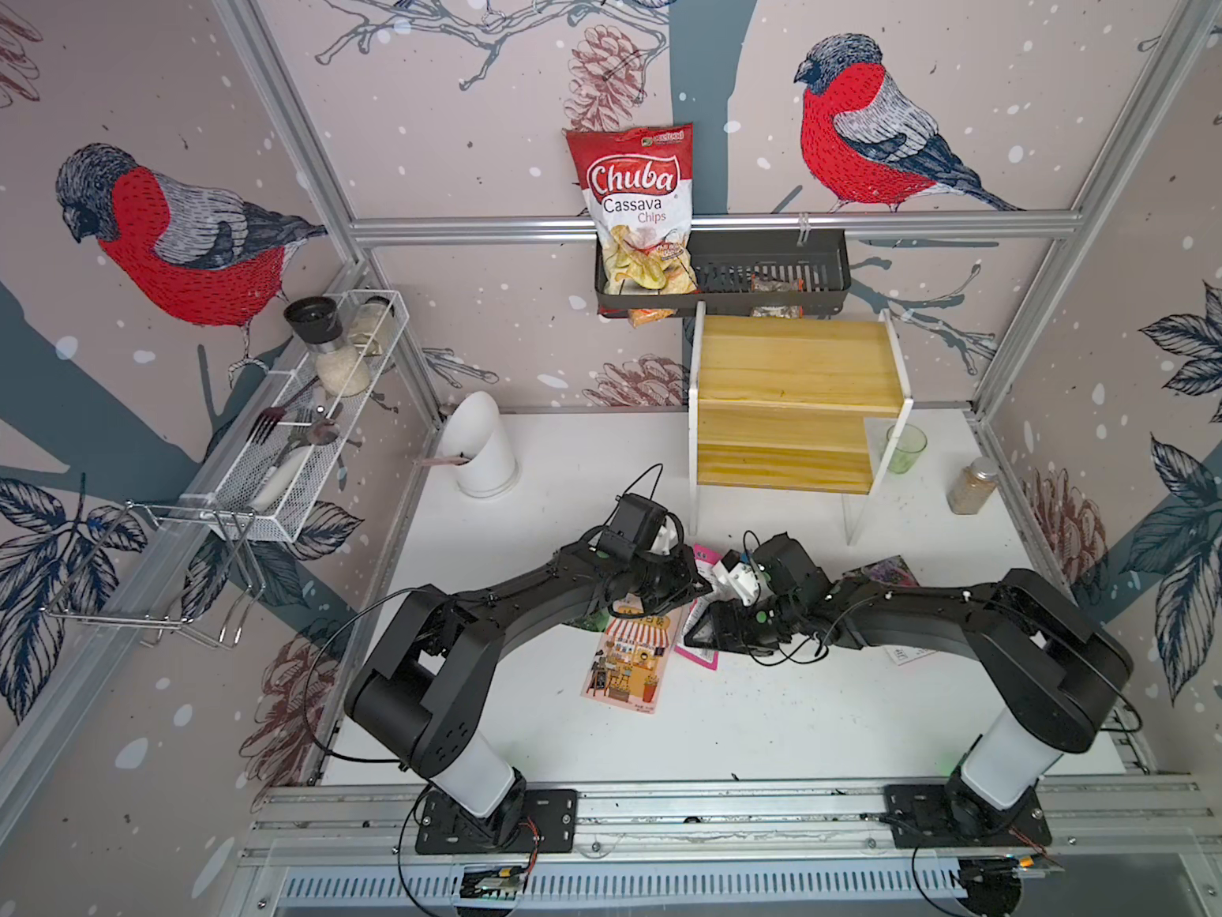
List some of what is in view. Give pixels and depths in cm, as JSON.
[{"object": "black lid shaker jar", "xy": [339, 363], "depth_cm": 79.3}, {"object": "metal spoon", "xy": [323, 432], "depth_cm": 71.9}, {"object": "white utensil holder cup", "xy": [472, 426], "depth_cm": 106.0}, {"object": "brown spice jar", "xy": [973, 486], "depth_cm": 99.9}, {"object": "chrome wire hook rack", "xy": [159, 571], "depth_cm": 58.2}, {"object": "metal fork", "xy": [268, 422], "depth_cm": 71.7}]
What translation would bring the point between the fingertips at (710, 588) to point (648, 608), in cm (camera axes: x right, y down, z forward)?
-9.1, 1.4, -5.9
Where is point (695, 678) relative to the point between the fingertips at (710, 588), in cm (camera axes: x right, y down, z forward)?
-2.2, 13.3, -0.7
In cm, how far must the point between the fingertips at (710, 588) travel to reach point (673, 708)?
17.9
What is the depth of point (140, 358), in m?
0.621
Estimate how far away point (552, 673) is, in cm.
86.8
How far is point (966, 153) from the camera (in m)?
0.899
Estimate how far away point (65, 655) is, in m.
0.532
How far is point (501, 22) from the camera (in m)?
0.768
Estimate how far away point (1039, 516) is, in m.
1.099
